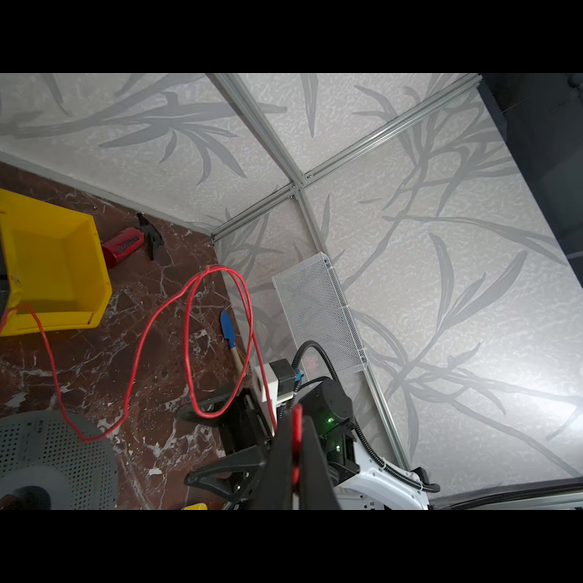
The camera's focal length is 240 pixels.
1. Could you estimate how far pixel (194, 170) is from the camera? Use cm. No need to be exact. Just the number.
66
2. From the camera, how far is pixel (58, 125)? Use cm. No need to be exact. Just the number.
44
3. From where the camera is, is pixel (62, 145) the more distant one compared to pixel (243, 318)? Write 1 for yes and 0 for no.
0
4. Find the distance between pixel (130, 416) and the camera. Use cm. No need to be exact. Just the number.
46
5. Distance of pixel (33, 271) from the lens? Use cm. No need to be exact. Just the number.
40
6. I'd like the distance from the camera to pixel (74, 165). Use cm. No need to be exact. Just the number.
52
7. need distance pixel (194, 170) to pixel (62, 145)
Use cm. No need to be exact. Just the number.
26
